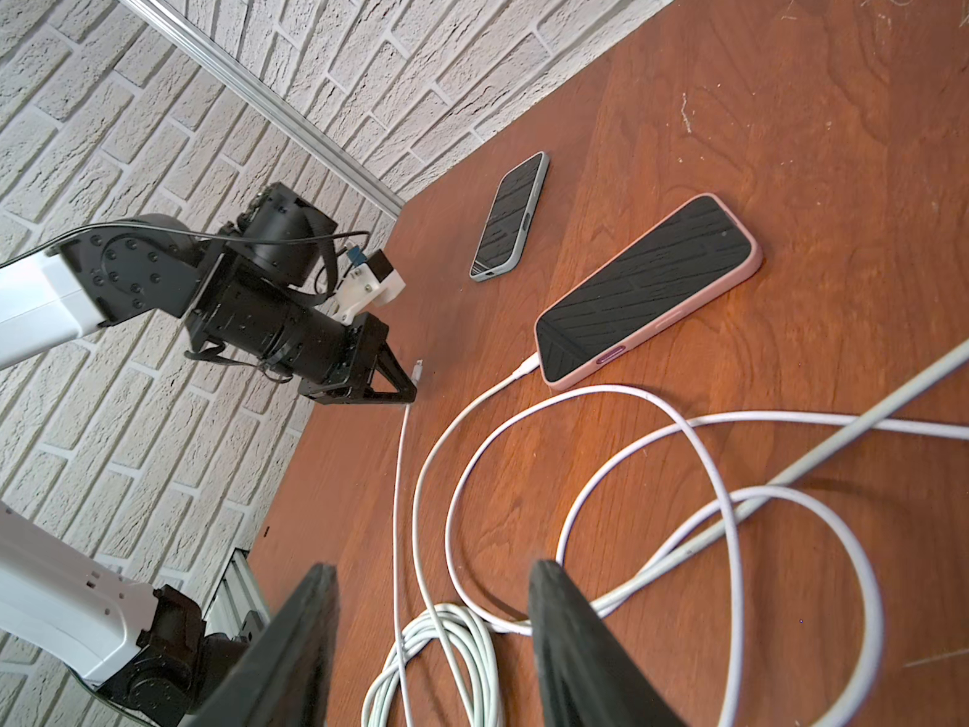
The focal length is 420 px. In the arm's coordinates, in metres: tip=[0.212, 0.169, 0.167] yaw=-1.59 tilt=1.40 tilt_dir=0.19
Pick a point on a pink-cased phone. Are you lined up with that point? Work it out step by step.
Pink-cased phone: pixel (747, 268)
Where the gripper would land if lowered straight down: (735, 695)
Offset right in the picture ≈ 0.095 m
Offset up in the picture ≈ 0.171 m
Picture right, in the arm's axes = (cos(yaw), sin(yaw)) = (cos(-1.59), sin(-1.59)) = (-0.019, -1.000)
Picture up, in the arm's axes = (-sin(yaw), cos(yaw)) = (1.000, -0.019)
Move = offset right × picture right + offset up × picture up = 0.095 × (-0.019, -1.000) + 0.171 × (1.000, -0.019) = (0.169, -0.098) m
Target = tip + move = (0.212, 0.169) + (0.169, -0.098) = (0.381, 0.071) m
Distance to move = √(0.169² + (-0.098)²) = 0.195 m
Lined up (within 0.02 m)? 0.195 ≥ 0.02, so no
